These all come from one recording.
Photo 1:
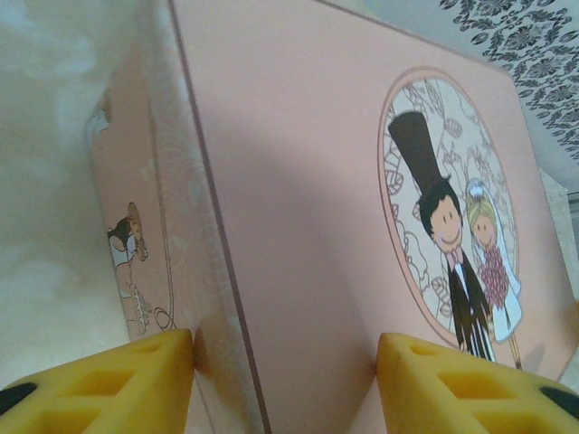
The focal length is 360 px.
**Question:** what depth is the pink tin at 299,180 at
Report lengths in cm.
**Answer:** 9.1 cm

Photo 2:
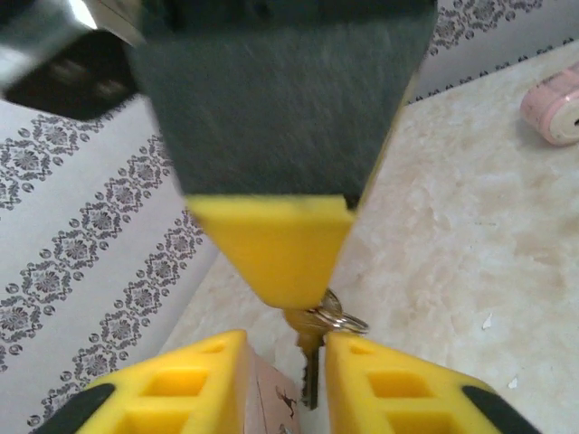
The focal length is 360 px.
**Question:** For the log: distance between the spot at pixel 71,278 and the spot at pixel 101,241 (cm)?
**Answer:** 7.1 cm

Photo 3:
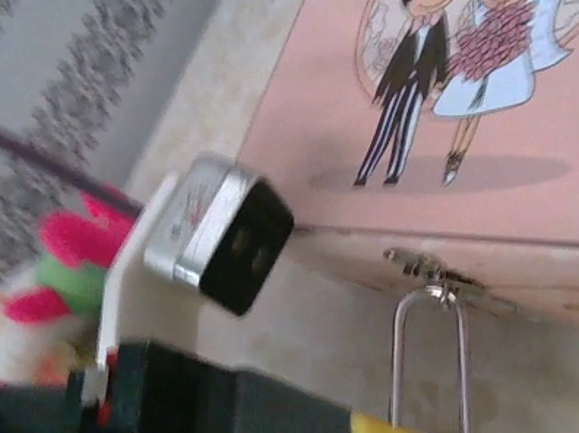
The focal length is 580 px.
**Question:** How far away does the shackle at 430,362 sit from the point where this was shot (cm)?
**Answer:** 24.2 cm

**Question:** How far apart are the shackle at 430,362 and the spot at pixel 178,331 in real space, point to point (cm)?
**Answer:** 11.2 cm

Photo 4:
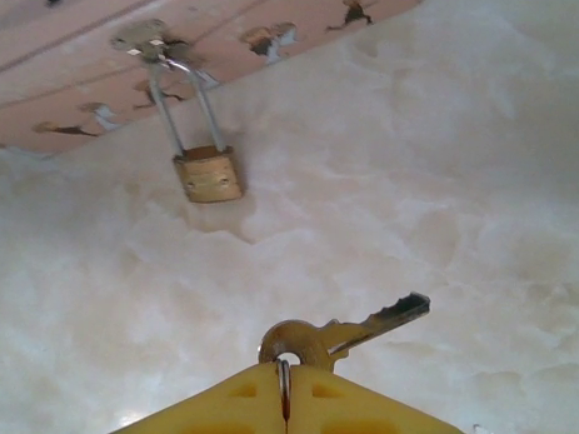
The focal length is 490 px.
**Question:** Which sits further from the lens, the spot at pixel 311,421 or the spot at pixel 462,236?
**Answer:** the spot at pixel 462,236

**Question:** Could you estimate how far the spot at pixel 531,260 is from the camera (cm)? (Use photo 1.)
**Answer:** 18.6 cm

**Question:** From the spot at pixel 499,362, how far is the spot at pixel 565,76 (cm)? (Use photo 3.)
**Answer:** 11.8 cm

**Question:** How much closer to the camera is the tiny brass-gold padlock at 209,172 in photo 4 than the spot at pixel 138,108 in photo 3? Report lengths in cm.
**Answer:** 49.8 cm

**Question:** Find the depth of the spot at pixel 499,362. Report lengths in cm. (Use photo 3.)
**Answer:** 21.6 cm

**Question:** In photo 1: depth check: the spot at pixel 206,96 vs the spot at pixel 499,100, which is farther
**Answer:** the spot at pixel 499,100

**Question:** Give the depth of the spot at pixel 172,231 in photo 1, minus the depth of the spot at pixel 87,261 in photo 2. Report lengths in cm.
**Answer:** -46.6 cm

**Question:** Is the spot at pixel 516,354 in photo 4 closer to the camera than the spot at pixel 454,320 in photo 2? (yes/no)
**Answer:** yes

